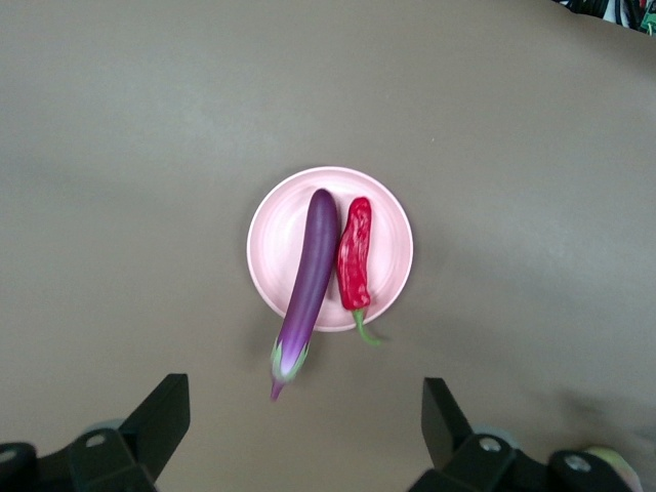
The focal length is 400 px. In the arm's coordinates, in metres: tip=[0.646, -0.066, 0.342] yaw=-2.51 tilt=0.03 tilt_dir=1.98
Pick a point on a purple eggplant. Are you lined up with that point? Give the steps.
Purple eggplant: at (310, 277)
Going straight down, the gripper lands at: (324, 274)
Error right in the image ≈ -0.016 m
Error up in the image ≈ -0.002 m
Image right, in the arm's axes = (cos(yaw), sin(yaw)) = (cos(-2.51), sin(-2.51)) = (-0.807, -0.590)
Image up, in the arm's axes = (-sin(yaw), cos(yaw)) = (0.590, -0.807)
Move = error right × image right + error up × image up = -0.016 × (-0.807, -0.590) + (-0.002) × (0.590, -0.807) = (0.012, 0.011) m
New position = tip + move = (0.646, -0.066) + (0.012, 0.011) = (0.658, -0.055) m
Length of the move = √(0.012² + 0.011²) = 0.016 m
Lined up (within 0.02 m)? 0.016 < 0.02, so yes
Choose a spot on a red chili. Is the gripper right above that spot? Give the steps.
Red chili: at (354, 255)
Going straight down, the gripper lands at: (324, 274)
Error right in the image ≈ 0.036 m
Error up in the image ≈ 0.020 m
Image right, in the arm's axes = (cos(yaw), sin(yaw)) = (cos(-2.51), sin(-2.51)) = (-0.807, -0.590)
Image up, in the arm's axes = (-sin(yaw), cos(yaw)) = (0.590, -0.807)
Move = error right × image right + error up × image up = 0.036 × (-0.807, -0.590) + 0.020 × (0.590, -0.807) = (-0.017, -0.037) m
New position = tip + move = (0.646, -0.066) + (-0.017, -0.037) = (0.629, -0.103) m
Length of the move = √((-0.017)² + (-0.037)²) = 0.041 m
Lined up (within 0.02 m)? 0.041 ≥ 0.02, so no
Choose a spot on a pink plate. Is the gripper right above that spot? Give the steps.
Pink plate: at (278, 240)
Going straight down, the gripper lands at: (324, 274)
Error right in the image ≈ -0.057 m
Error up in the image ≈ 0.037 m
Image right, in the arm's axes = (cos(yaw), sin(yaw)) = (cos(-2.51), sin(-2.51)) = (-0.807, -0.590)
Image up, in the arm's axes = (-sin(yaw), cos(yaw)) = (0.590, -0.807)
Move = error right × image right + error up × image up = -0.057 × (-0.807, -0.590) + 0.037 × (0.590, -0.807) = (0.068, 0.004) m
New position = tip + move = (0.646, -0.066) + (0.068, 0.004) = (0.714, -0.062) m
Length of the move = √(0.068² + 0.004²) = 0.068 m
Lined up (within 0.02 m)? 0.068 ≥ 0.02, so no
